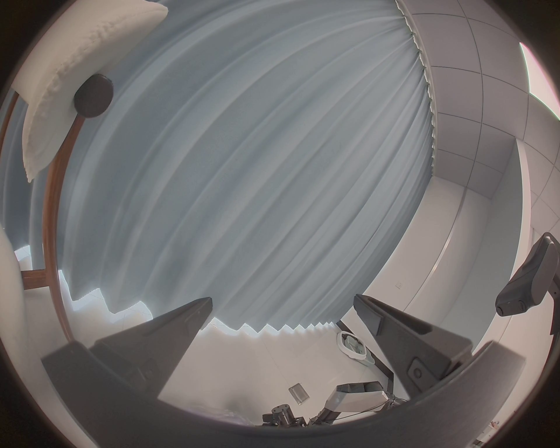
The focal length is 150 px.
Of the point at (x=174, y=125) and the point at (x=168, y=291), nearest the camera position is the point at (x=174, y=125).
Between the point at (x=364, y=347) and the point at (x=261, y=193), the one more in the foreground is the point at (x=261, y=193).
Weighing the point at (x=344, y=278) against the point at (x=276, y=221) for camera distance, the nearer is the point at (x=276, y=221).
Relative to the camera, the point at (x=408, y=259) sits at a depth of 63.5 inches.
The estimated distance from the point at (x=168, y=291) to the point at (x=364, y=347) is 81.6 inches.
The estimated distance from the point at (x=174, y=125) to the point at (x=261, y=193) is 13.6 inches.
